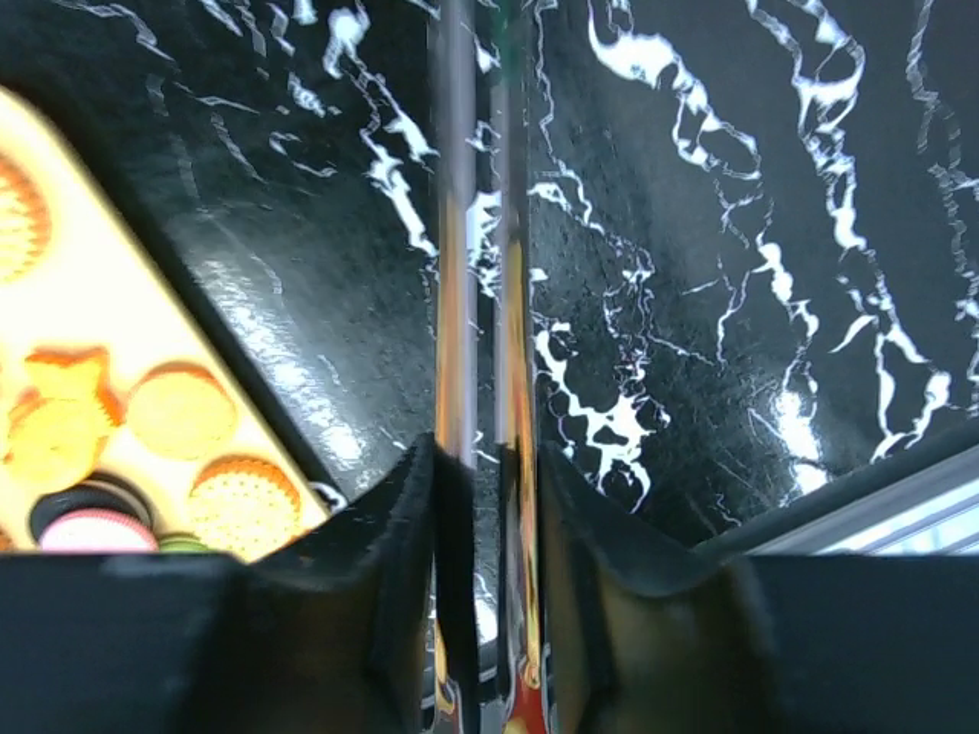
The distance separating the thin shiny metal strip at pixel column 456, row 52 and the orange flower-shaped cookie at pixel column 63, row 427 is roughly 20.4 cm.
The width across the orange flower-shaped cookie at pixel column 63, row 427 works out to 3.9 cm.
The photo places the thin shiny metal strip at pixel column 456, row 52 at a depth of 20.7 cm.
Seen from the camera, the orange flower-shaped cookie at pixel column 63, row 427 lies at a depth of 22.9 cm.
